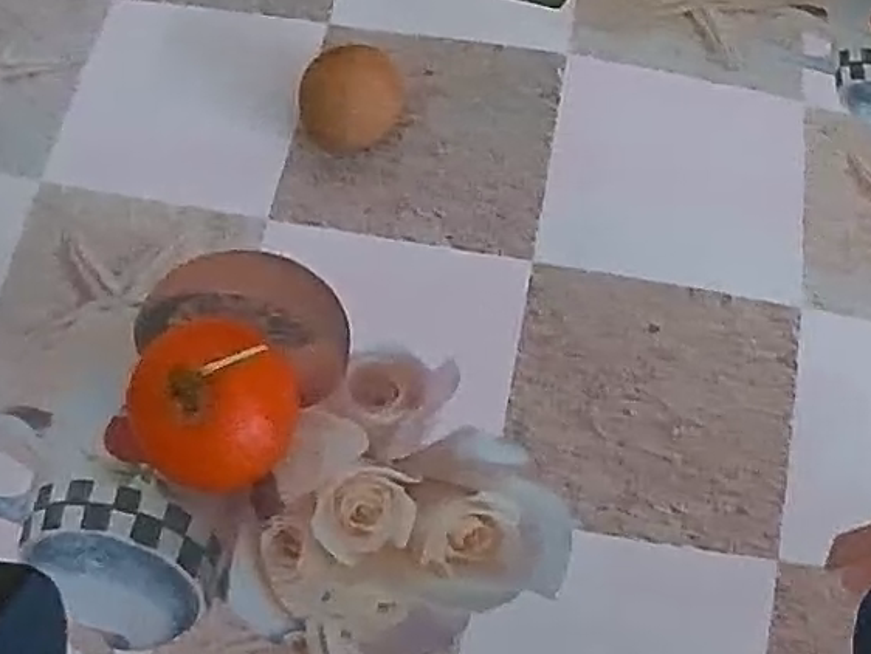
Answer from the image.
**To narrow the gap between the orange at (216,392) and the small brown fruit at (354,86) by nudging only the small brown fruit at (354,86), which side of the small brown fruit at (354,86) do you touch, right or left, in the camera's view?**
right

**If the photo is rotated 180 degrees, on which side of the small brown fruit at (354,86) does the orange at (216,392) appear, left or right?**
right

